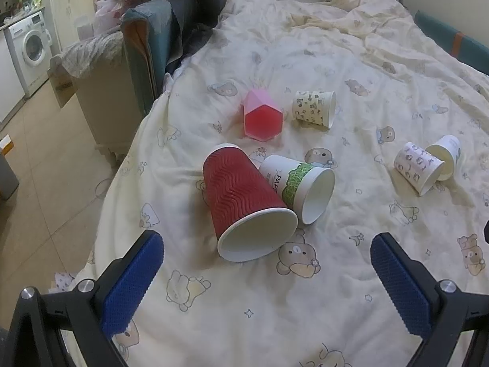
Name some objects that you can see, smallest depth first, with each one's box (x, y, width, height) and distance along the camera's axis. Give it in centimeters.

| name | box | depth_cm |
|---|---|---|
| red paper cup | [203, 144, 95, 118] | 21.5 |
| small patterned paper cup | [260, 155, 75, 70] | 25.8 |
| small patterned paper cup | [394, 142, 50, 54] | 32.0 |
| small patterned paper cup | [426, 135, 35, 46] | 33.2 |
| small patterned paper cup | [293, 91, 43, 38] | 41.3 |

